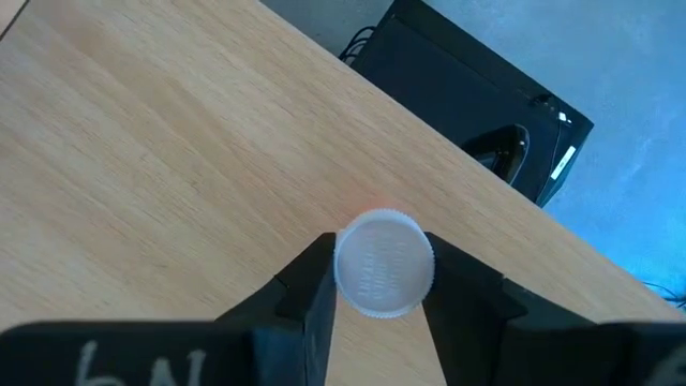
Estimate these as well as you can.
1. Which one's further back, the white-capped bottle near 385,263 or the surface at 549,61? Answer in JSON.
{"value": "surface at 549,61"}
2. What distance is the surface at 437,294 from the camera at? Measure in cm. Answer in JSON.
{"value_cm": 8.6}
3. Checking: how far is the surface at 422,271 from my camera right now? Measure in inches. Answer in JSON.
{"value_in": 3.5}
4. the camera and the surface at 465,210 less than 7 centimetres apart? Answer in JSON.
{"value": false}
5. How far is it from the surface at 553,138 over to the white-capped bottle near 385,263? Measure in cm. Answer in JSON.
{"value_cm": 64.6}
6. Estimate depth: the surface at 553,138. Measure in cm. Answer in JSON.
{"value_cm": 61.1}
